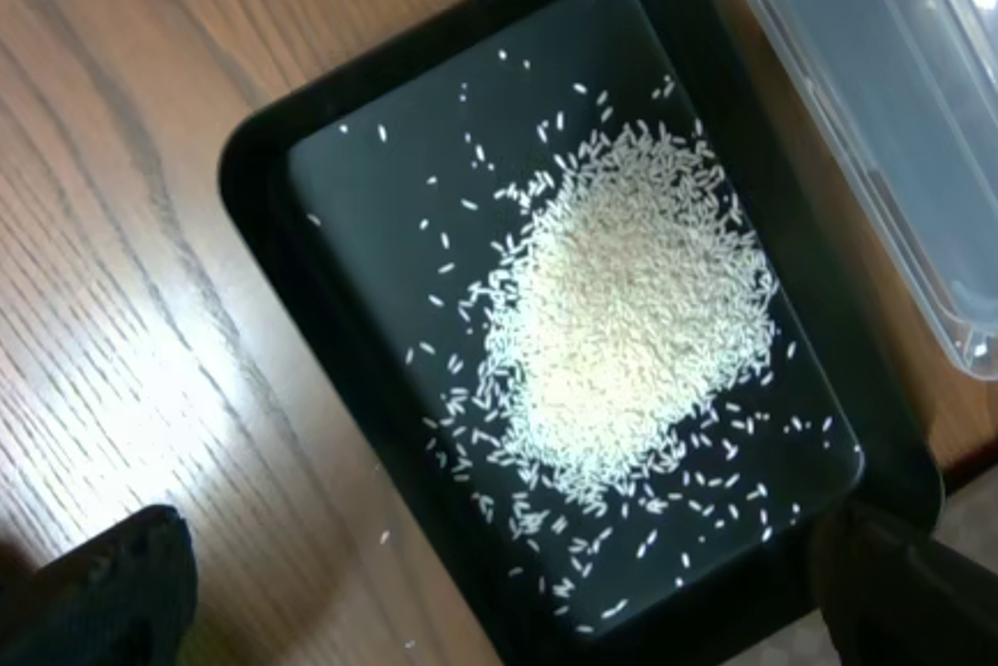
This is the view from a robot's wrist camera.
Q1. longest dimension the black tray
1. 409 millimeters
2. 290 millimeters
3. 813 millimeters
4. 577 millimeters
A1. 2

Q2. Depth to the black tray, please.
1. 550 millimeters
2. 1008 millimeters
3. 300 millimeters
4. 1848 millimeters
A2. 3

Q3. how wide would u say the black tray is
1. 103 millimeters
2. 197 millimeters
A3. 2

